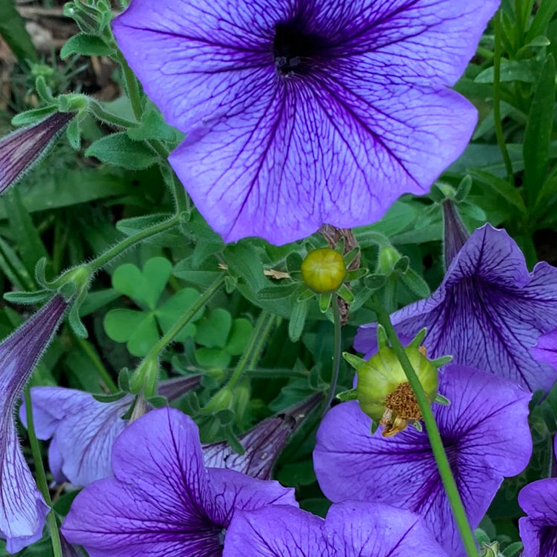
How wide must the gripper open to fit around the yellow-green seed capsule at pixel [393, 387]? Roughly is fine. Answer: 2 cm
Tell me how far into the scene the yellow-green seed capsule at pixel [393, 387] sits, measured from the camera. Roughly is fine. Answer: 32 cm
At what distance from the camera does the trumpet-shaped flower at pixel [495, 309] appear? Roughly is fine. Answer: 38 cm
